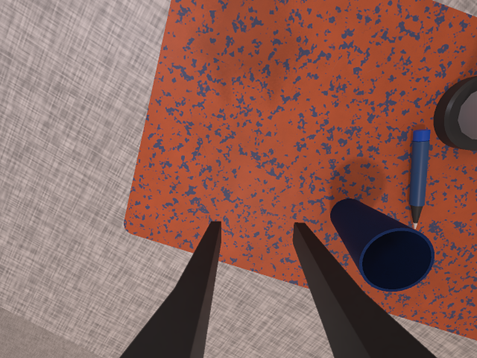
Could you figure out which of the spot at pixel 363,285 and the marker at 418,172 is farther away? The spot at pixel 363,285.
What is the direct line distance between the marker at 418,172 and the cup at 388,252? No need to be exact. 115mm.
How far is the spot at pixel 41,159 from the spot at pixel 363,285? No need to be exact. 521mm.
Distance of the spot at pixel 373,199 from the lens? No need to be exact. 328mm.
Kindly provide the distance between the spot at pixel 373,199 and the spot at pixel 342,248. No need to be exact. 85mm.
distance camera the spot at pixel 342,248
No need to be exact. 349mm.
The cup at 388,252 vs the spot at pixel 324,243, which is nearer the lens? The cup at 388,252.
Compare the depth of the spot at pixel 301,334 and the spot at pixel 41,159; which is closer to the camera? The spot at pixel 41,159.
